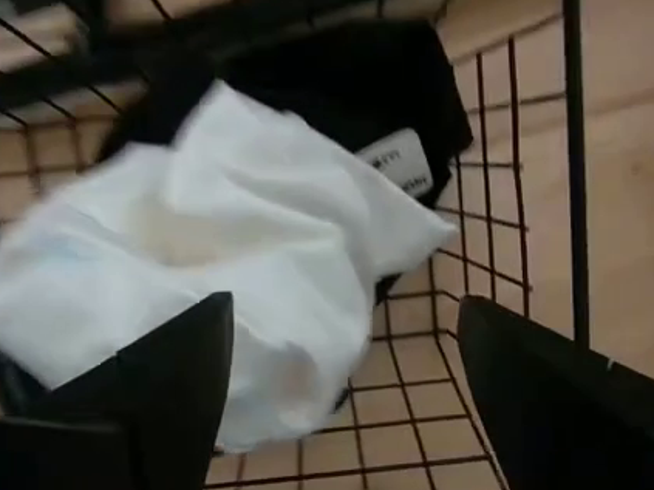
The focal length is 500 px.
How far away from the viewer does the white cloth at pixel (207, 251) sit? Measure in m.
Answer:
0.174
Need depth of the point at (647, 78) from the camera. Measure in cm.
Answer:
28.5
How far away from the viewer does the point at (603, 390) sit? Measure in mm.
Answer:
68
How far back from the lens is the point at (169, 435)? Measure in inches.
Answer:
2.7
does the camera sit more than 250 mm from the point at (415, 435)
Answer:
Yes.
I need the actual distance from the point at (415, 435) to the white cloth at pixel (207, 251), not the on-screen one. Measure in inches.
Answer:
8.4
